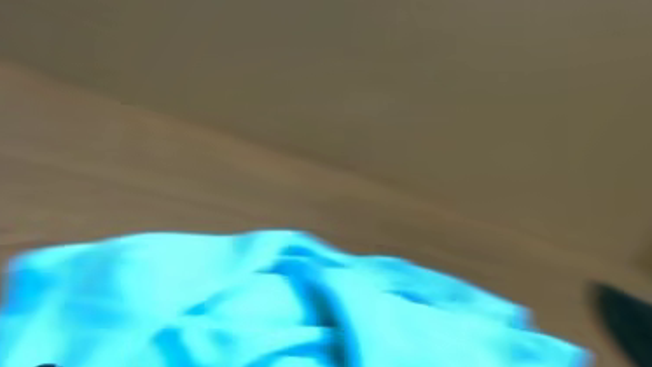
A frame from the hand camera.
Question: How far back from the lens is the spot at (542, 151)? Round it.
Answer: approx. 32 inches

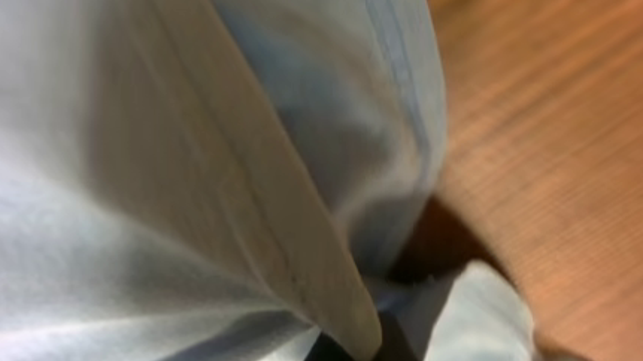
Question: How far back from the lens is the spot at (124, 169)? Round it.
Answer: approx. 6 inches

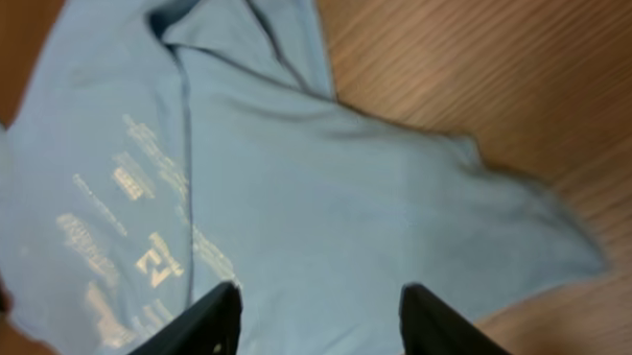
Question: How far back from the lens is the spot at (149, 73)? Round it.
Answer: approx. 13 inches

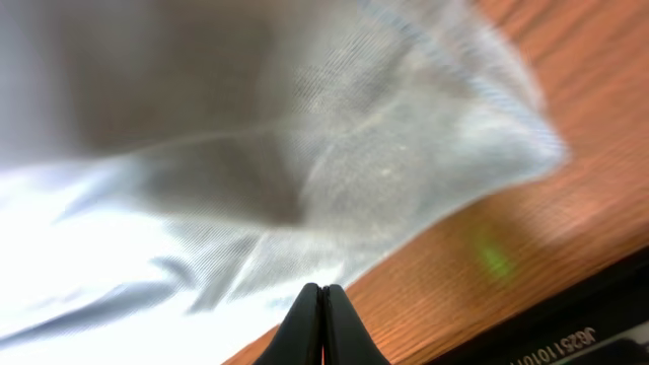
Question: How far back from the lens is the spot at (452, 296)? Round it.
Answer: approx. 7 inches

